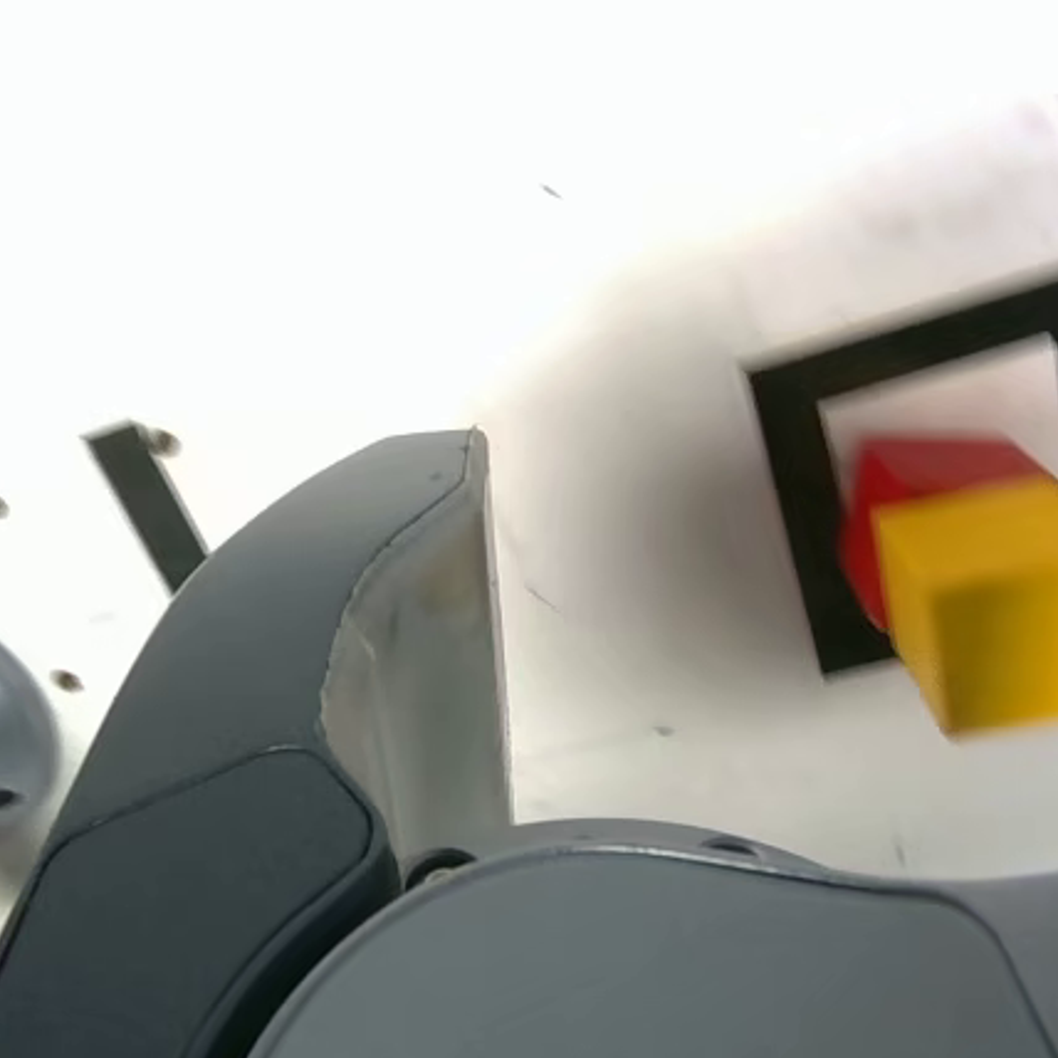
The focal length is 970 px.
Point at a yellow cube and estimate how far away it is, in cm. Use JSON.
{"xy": [1009, 584], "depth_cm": 20.1}
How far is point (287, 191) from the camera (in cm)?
25.6
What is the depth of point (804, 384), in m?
0.266
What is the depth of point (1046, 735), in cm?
30.6
